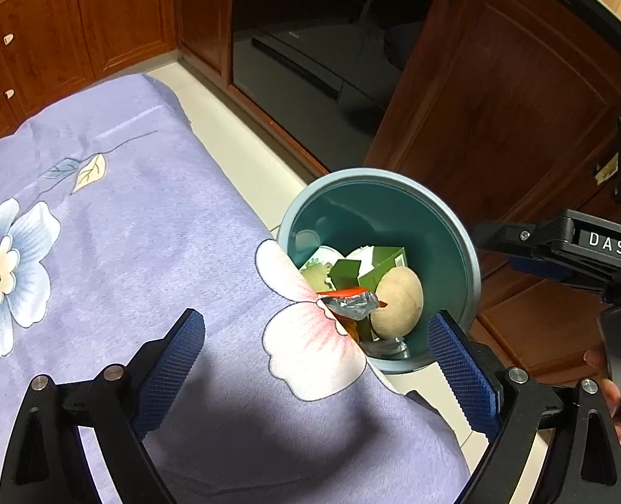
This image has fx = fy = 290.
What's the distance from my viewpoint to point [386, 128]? 0.526 m
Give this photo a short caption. Trash bin beside a cloth-covered table
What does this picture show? A gripper with blue-padded fingers reaches over a table covered in a purple floral cloth, with a green bin holding some trash on the tiled floor beside wooden cabinets.
